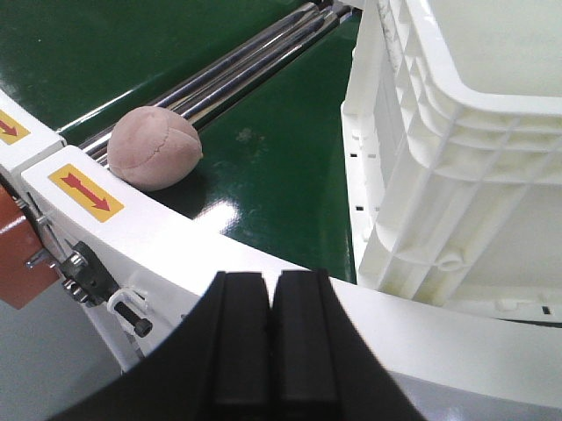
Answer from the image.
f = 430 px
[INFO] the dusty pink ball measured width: 0.081 m
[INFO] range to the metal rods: 0.607 m
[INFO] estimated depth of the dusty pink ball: 0.397 m
